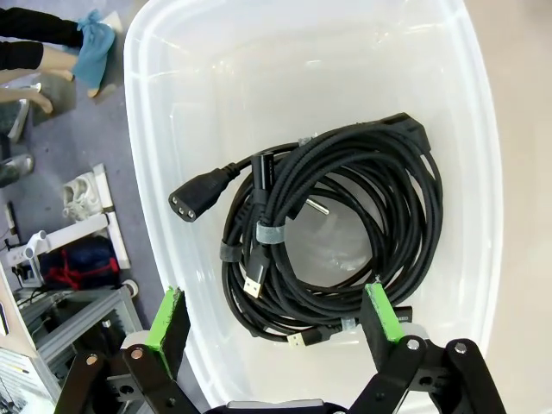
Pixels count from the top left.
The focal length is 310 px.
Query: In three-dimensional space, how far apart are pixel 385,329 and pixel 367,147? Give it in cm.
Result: 13.6 cm
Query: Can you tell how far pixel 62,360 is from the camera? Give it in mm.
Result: 1158 mm
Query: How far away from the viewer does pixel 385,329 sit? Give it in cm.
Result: 10.4 cm
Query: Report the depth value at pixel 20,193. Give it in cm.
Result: 145.2 cm
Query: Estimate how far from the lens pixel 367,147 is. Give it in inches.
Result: 8.1 in
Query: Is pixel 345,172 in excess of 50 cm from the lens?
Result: no
